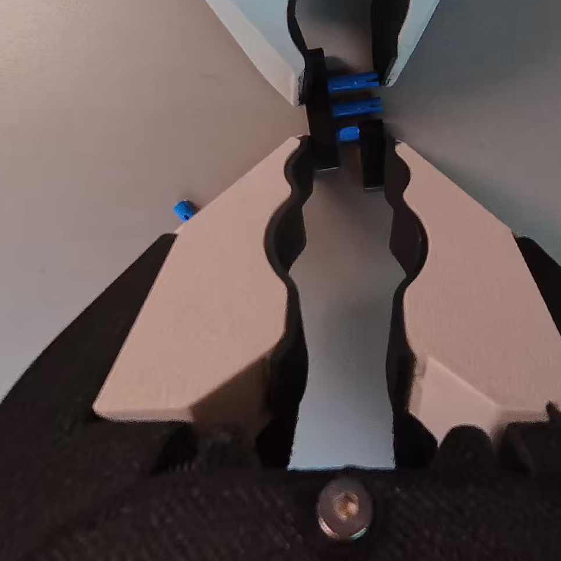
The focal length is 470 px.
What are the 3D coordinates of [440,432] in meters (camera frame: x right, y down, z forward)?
(0.026, 0.023, 0.078)

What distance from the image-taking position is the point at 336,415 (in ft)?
0.592

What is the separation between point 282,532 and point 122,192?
0.429ft

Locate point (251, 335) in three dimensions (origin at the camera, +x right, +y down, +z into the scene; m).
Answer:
(-0.004, 0.008, 0.079)

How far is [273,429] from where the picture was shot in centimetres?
18.1

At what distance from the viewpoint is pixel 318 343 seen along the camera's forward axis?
0.172 meters

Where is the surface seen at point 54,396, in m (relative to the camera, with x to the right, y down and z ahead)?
(-0.030, 0.015, 0.075)

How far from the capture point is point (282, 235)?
101 millimetres

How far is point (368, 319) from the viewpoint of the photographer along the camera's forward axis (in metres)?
0.167

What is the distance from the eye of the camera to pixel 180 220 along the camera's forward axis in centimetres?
16.3

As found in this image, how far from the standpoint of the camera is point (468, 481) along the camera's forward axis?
5.6 cm

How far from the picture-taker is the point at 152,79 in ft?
0.485

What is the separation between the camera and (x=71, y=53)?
0.485 ft
